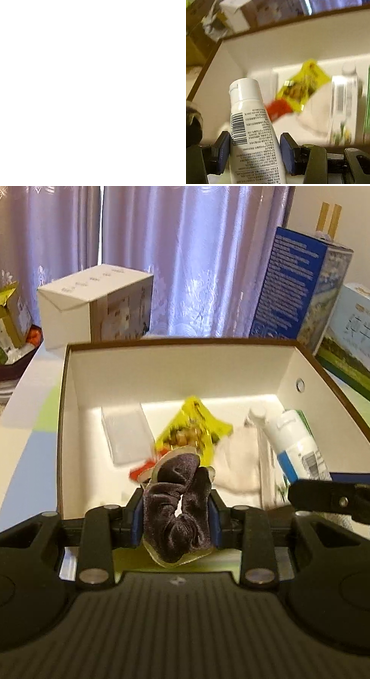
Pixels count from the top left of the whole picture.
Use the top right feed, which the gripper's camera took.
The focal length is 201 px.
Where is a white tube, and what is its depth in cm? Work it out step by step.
Position in the image: (253, 131)
Edge pixels: (231, 140), (274, 133)
Span in the image = sqrt((274 - 231)^2 + (140 - 133)^2) = 44 px
Actual span ≈ 3.0 cm
Distance from the camera = focal length * actual span / span in the image = 201 * 3.0 / 44 = 13.7 cm
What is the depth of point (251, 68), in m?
0.473
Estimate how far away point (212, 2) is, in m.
1.253
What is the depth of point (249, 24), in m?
0.489
